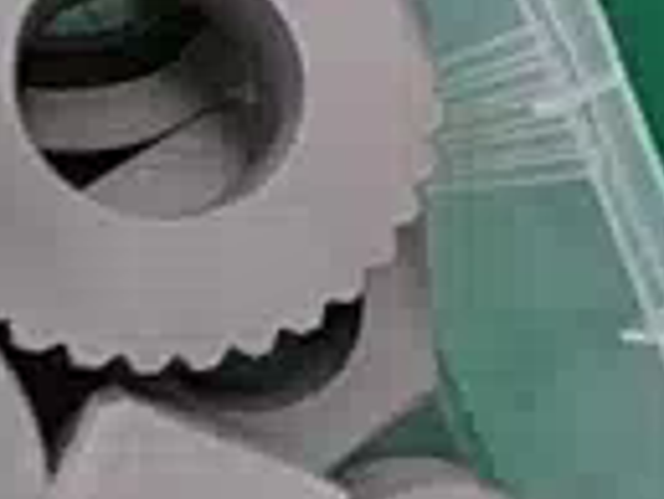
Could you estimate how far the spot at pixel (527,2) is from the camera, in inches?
7.7
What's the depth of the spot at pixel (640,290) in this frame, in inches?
7.9
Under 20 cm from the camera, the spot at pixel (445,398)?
No.
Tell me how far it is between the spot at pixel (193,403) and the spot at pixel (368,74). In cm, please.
9.0
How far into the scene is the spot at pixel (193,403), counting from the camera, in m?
0.266
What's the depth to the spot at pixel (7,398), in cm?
21.0
